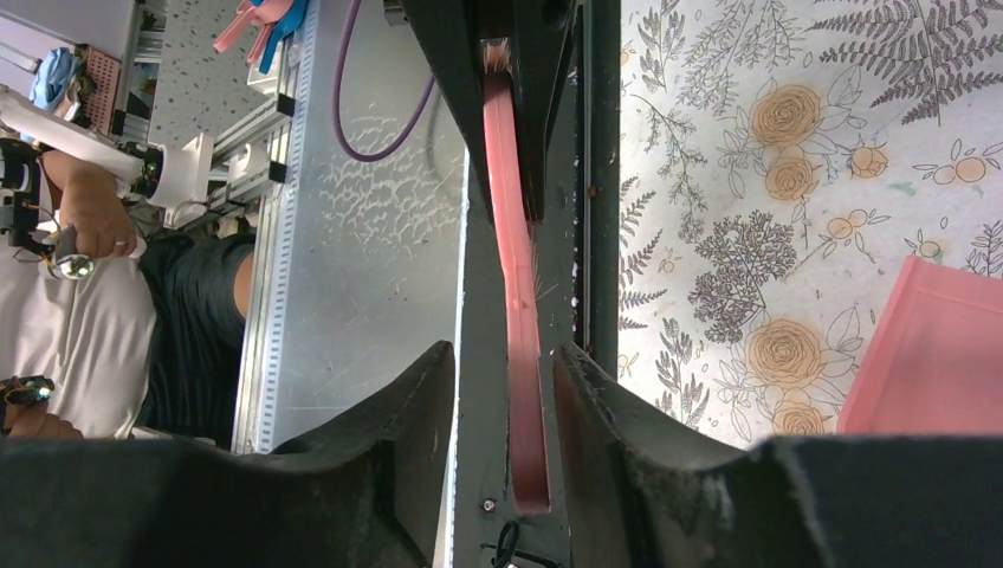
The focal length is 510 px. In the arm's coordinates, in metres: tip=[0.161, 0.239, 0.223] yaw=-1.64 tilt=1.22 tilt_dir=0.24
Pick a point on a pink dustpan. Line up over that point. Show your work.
Pink dustpan: pixel (927, 385)
Spot straight below the gripper: (737, 379)
Gap right in the picture ≈ 0.091 m
Gap up in the picture ≈ -0.007 m
Picture right, in the arm's axes = (cos(yaw), sin(yaw)) = (cos(-1.64), sin(-1.64)) = (-0.069, -0.998)
Picture up, in the arm's axes = (-sin(yaw), cos(yaw)) = (0.998, -0.069)
Move = gap right × picture right + gap up × picture up = 0.091 × (-0.069, -0.998) + (-0.007) × (0.998, -0.069) = (-0.013, -0.090) m
Target = tip + move = (0.161, 0.239) + (-0.013, -0.090) = (0.148, 0.149) m
Distance to move = √((-0.013)² + (-0.090)²) = 0.091 m
Lined up before the move (within 0.02 m)? 0.091 ≥ 0.02, so no
